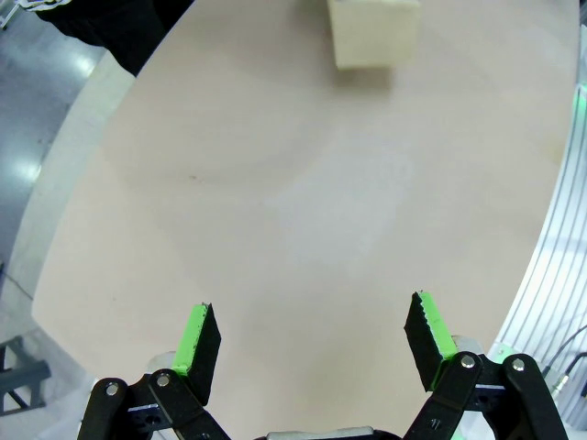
What's the z-distance of the spot at pixel (36, 47) from the camera? I need it in cm. No need to be exact. Don't use digits. -> One hundred fifty-six centimetres.
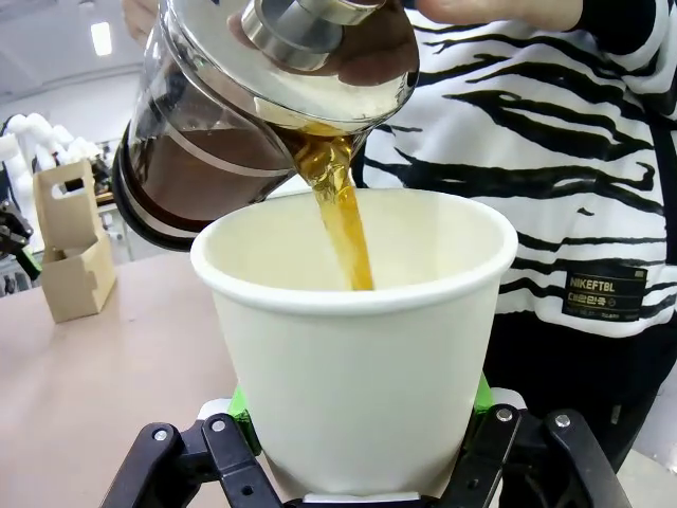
What's the z-distance of the spot at pixel (94, 175) from the camera? I need it in cm. No need to be exact. Don't use digits. -> One hundred eighty-five centimetres.
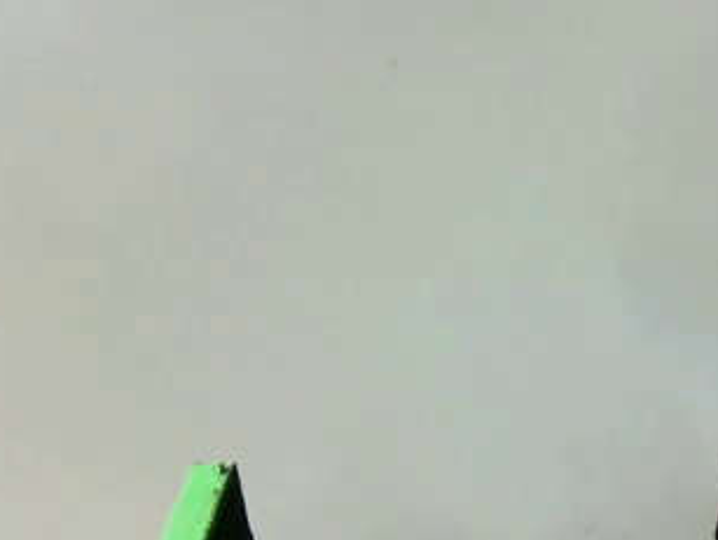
What's the z-distance of the spot at pixel (536, 384) from the camera? I need it in cm. No need to be exact. Don't use digits. -> Twenty-eight centimetres.
